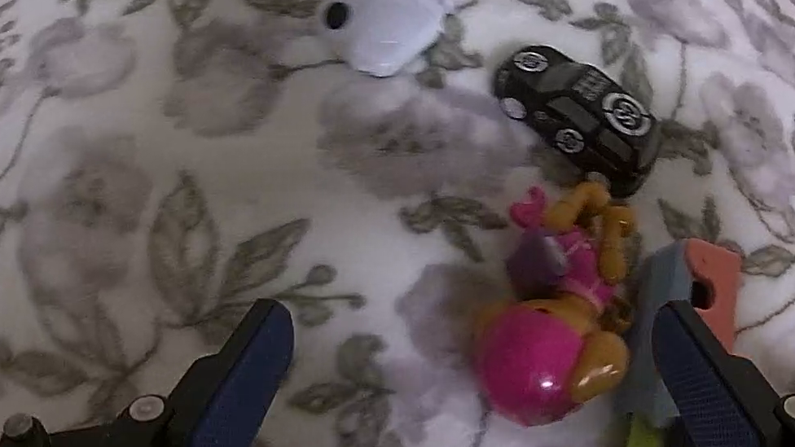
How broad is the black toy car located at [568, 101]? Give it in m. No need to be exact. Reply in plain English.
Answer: The black toy car located at [568, 101] measures 0.03 meters across.
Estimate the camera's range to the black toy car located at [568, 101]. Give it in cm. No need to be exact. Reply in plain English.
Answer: Along the camera's viewing axis, the black toy car located at [568, 101] is 18 centimeters out.
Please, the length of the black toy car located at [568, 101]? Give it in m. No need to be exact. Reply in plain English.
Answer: At full length, the black toy car located at [568, 101] measures close to 0.07 meters.
